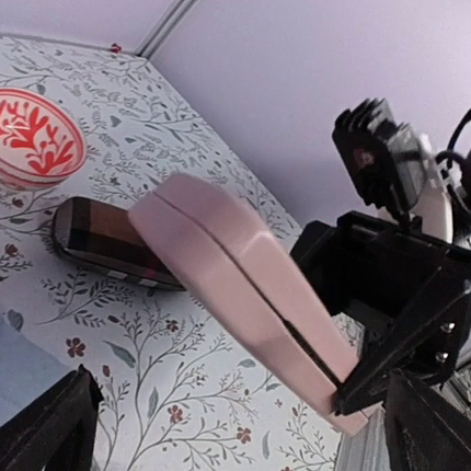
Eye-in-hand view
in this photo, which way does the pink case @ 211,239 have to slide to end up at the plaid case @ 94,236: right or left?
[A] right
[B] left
[B] left
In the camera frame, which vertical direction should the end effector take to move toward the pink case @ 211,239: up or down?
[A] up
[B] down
[A] up
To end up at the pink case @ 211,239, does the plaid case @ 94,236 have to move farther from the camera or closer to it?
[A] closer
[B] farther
[A] closer
